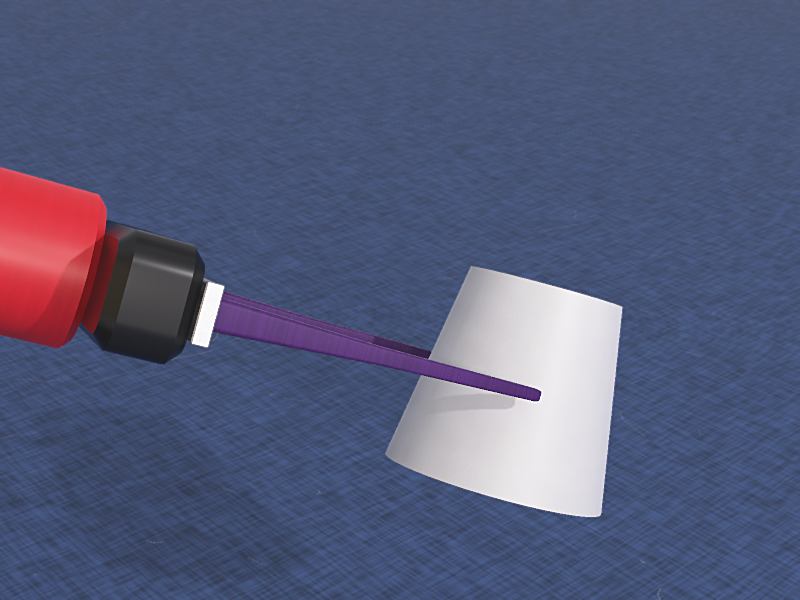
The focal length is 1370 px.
the spot at column 579, row 505 to the cup near column 512, row 430 straight line: 0.039 m
estimated 3D distance, the spot at column 136, row 170 to the spot at column 694, row 552: 0.665 m
range to the spot at column 579, row 505: 0.505 m
